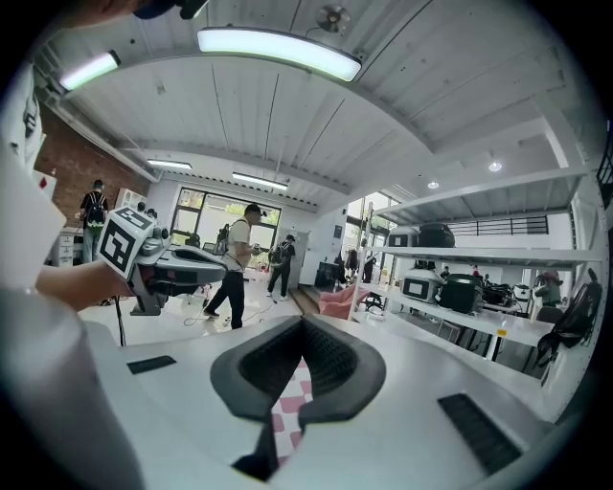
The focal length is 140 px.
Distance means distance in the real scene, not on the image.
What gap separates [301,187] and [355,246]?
317.2 cm

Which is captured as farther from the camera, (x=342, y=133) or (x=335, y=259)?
(x=335, y=259)

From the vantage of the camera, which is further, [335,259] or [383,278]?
[335,259]

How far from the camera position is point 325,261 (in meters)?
4.778

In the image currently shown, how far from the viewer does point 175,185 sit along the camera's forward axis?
344.2cm

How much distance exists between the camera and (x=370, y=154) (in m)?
1.893

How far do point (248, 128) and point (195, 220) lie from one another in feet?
11.511

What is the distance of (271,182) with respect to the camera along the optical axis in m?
2.802

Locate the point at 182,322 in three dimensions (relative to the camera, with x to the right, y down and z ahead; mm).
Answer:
(-1635, 1075, 1420)

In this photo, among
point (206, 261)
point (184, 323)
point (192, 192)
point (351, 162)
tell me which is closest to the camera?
point (206, 261)

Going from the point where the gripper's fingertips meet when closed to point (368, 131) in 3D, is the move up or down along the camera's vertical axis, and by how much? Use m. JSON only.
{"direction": "up", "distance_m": 1.446}

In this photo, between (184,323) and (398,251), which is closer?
(398,251)

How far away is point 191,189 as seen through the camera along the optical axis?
3.786m

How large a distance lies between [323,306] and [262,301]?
4.677ft

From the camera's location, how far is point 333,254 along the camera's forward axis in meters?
4.937

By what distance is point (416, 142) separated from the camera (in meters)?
1.219

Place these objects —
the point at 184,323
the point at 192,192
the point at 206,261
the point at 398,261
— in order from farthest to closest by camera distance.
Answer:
the point at 398,261 > the point at 192,192 > the point at 184,323 > the point at 206,261

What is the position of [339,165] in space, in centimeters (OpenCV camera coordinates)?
(60.7, -136.5, 236.5)

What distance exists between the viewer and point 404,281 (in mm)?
1121

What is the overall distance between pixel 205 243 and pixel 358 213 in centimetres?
547.8

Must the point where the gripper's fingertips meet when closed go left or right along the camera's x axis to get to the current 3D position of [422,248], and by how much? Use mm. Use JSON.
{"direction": "right", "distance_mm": 925}

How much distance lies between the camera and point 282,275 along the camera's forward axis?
3.432 metres

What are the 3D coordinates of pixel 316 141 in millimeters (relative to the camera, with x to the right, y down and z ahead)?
(163, -1481, 1875)

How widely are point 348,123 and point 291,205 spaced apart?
3.167m

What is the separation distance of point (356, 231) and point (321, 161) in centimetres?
371.4

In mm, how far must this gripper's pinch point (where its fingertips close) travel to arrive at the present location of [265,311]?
2823

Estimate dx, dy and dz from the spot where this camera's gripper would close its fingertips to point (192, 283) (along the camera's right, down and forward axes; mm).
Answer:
(-156, 8, 67)
